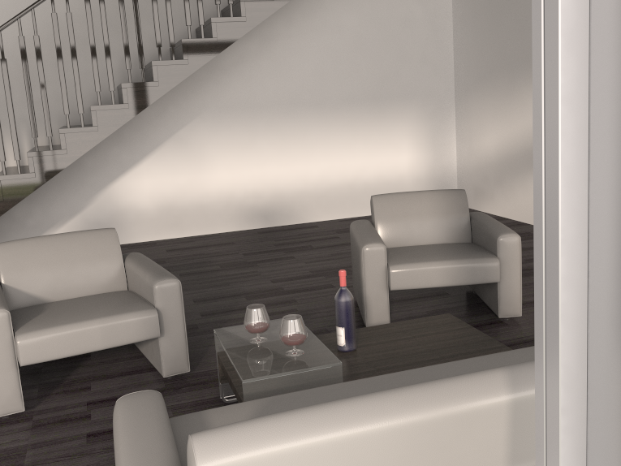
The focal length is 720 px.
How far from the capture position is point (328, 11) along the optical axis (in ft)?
25.3

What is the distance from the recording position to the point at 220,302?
5094mm

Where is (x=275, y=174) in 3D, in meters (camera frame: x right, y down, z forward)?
(-0.38, -0.64, 7.84)

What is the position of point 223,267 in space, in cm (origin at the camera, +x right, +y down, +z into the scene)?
(-74, 29, 615)

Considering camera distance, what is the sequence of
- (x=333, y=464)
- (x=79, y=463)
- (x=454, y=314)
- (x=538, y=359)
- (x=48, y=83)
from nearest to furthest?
(x=538, y=359) → (x=333, y=464) → (x=79, y=463) → (x=454, y=314) → (x=48, y=83)

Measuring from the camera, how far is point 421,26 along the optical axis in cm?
805

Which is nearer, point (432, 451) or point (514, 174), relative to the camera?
point (432, 451)

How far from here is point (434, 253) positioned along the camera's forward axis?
4.28 metres

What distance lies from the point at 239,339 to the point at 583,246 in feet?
7.30

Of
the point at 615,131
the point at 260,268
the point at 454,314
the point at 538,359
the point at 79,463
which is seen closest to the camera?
the point at 615,131

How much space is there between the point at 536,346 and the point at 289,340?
5.77 ft

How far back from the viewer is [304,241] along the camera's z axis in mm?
7015

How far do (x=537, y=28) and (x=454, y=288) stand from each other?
401 cm

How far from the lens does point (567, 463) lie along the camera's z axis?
1214 mm

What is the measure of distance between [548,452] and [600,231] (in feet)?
1.33

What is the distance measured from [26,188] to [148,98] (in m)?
1.29

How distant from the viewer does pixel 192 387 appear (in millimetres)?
3607

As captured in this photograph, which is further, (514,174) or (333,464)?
(514,174)

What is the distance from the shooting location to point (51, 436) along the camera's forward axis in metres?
3.19

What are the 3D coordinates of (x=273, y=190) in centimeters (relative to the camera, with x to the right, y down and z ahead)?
(-40, -47, 787)

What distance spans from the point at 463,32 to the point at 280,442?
7.18m

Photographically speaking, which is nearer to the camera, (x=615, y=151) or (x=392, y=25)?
(x=615, y=151)

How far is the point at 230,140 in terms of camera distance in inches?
301
